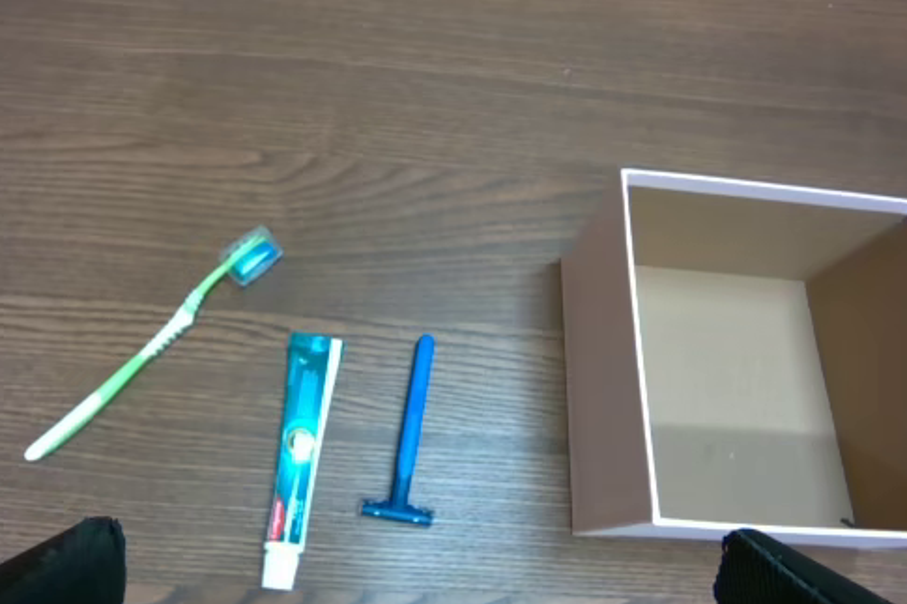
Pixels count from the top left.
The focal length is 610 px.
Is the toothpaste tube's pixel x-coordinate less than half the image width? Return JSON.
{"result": "yes"}
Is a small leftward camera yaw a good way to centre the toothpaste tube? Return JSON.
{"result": "yes"}
